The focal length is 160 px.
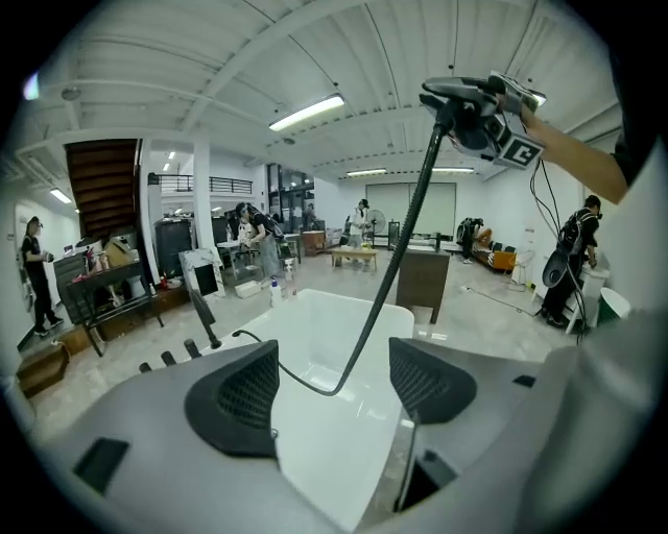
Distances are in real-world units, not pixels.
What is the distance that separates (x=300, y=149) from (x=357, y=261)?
3.128 meters

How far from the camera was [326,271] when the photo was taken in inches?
130.89

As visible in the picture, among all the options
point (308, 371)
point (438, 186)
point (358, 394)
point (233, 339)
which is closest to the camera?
point (233, 339)

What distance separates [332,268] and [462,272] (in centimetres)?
296.9

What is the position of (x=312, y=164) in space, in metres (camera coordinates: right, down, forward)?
(-0.615, -3.023, 4.131)

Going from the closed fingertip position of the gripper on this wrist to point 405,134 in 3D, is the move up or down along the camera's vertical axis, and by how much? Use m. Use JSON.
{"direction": "up", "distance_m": 2.706}

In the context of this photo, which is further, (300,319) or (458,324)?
(458,324)

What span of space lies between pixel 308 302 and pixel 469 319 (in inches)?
71.38

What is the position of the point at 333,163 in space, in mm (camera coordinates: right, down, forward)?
(-1, -3025, 4102)

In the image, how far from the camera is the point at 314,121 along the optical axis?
2.109 metres

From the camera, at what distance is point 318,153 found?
3.465m

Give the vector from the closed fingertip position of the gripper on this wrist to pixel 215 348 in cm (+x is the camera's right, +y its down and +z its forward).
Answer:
(-48.6, 28.1, 39.7)

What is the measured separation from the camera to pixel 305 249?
4.781 m

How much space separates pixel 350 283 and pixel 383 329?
188.1 centimetres

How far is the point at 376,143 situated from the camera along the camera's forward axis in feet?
9.572

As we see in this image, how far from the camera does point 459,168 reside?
299.9 centimetres

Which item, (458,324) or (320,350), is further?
(458,324)

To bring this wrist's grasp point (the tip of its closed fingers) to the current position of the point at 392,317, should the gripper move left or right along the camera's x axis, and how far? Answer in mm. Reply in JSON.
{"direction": "right", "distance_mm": 310}

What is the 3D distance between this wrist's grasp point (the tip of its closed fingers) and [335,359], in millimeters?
978

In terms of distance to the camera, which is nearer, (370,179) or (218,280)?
(218,280)

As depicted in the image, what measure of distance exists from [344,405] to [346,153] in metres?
4.621

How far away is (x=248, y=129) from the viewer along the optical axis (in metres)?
2.054

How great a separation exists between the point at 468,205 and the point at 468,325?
4.890m

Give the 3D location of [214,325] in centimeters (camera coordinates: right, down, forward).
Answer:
(-135.2, 67.7, 147.6)

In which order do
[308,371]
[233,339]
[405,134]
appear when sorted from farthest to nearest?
[405,134], [308,371], [233,339]

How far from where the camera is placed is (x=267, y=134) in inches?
91.54

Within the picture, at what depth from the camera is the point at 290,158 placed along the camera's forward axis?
3.516 meters
